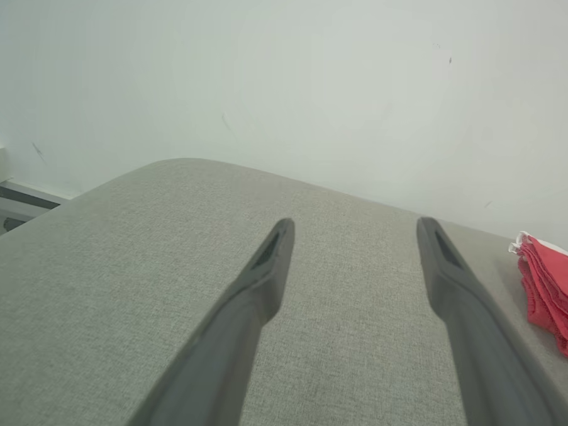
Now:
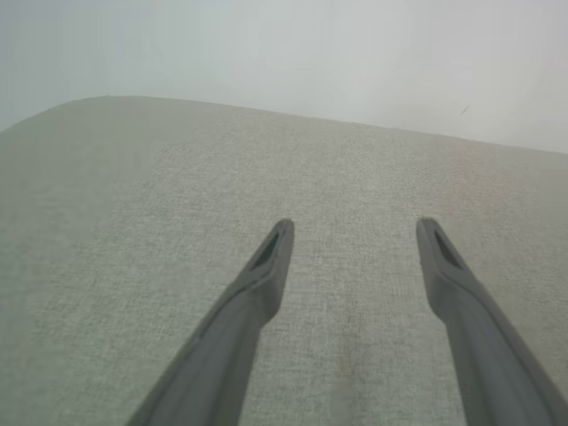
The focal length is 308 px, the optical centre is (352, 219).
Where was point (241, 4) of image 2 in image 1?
[315, 101]
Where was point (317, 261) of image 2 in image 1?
[362, 326]
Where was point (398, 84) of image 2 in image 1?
[432, 176]
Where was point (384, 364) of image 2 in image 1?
[406, 415]
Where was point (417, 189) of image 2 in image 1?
hidden
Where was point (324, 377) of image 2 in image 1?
[362, 416]
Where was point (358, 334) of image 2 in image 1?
[388, 389]
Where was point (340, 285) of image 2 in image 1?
[377, 348]
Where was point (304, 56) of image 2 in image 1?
[356, 145]
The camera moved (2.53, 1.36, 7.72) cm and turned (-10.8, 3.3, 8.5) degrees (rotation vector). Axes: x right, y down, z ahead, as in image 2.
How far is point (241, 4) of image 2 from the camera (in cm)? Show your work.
In image 1: (315, 101)
Lens distortion: too large to triangulate
Depth by eye ≈ 48.1 cm
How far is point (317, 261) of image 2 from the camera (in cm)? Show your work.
In image 1: (362, 326)
Lens distortion: small
With the camera's turn undone = (362, 326) rotated by (10.8, -3.3, -8.5) degrees = (355, 263)
Parallax in x = 355 - 317 = 38 px
Pixels from centre = 355 - 352 = 3 px
Depth = (focal length × move right - pixels from centre × move ahead) / parallax = (308 × 2.53 - 3 × 7.72) / 38 = (779.24 - 23.16) / 38 = 756.08 / 38 = 19.9 cm
